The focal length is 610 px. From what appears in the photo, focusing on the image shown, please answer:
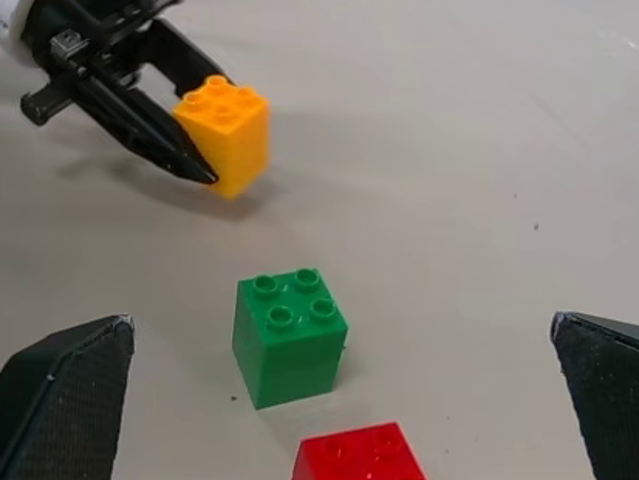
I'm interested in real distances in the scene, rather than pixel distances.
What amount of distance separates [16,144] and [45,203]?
0.052 meters

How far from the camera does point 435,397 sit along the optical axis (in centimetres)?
22.4

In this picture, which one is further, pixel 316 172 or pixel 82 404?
pixel 316 172

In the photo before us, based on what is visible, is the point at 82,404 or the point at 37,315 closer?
the point at 82,404

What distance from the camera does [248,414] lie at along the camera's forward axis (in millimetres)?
208

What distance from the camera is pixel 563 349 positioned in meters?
0.099

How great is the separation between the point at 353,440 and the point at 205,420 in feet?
0.201

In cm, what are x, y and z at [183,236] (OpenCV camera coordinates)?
(-6.0, -0.2, 26.9)

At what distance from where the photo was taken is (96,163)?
0.983 ft

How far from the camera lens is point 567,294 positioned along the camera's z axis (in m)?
0.279

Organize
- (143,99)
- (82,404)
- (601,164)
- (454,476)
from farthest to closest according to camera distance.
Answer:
(601,164)
(143,99)
(454,476)
(82,404)

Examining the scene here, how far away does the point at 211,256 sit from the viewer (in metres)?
0.261

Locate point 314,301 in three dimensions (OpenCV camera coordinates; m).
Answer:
(-0.002, 0.020, 0.203)

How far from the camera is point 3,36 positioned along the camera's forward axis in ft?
0.866

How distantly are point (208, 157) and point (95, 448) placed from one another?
0.671 feet

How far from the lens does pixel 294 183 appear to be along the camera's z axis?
313 millimetres

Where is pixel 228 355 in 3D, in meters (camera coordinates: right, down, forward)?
(-0.034, 0.043, 0.226)

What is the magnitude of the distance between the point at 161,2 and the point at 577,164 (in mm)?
252

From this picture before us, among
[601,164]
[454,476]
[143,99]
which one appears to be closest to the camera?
[454,476]

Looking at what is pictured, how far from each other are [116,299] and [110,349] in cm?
15.7

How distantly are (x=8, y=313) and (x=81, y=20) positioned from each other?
0.126 m

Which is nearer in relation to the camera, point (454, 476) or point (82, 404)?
point (82, 404)

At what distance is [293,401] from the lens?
215mm
